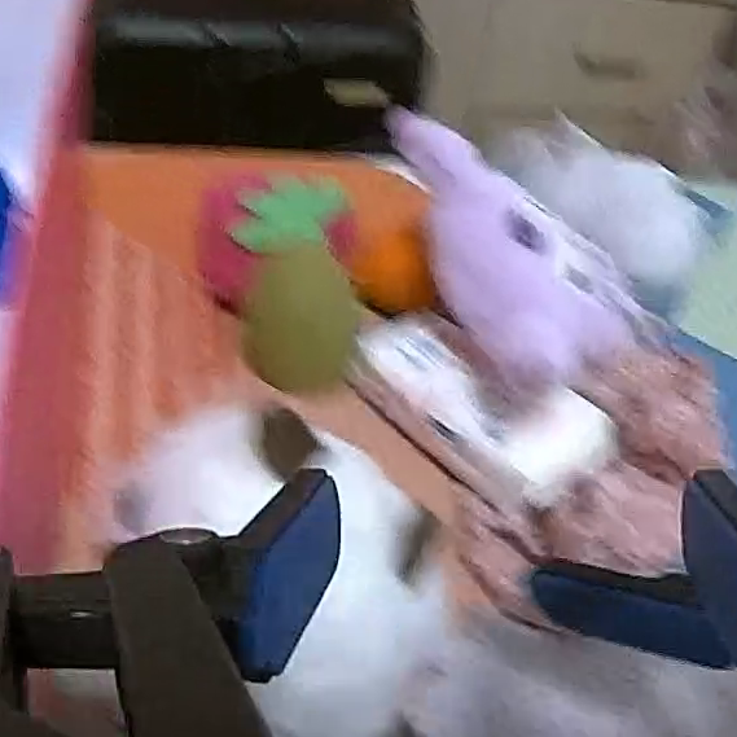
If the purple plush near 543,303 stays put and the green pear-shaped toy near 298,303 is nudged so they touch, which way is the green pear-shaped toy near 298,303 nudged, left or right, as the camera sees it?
Right.
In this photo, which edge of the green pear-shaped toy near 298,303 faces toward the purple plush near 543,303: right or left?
Right.
